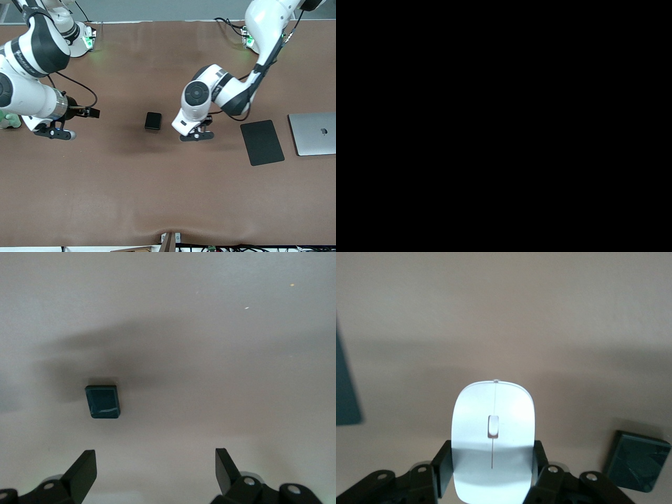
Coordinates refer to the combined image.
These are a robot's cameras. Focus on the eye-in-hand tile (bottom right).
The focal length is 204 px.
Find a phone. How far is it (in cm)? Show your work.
Position in the image: (637, 461)
Edge pixels: (609, 452), (661, 470)
Span in pixels = √((661 - 609)² + (470 - 452)²) = 55 px
True span ≈ 7.7 cm
Depth = focal length × true span / span in pixels = 204 × 7.7 / 55 = 28.6 cm
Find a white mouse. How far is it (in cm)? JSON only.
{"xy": [494, 430], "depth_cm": 13.5}
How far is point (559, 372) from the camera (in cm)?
28.5
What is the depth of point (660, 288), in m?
0.25
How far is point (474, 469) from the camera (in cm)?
14.2
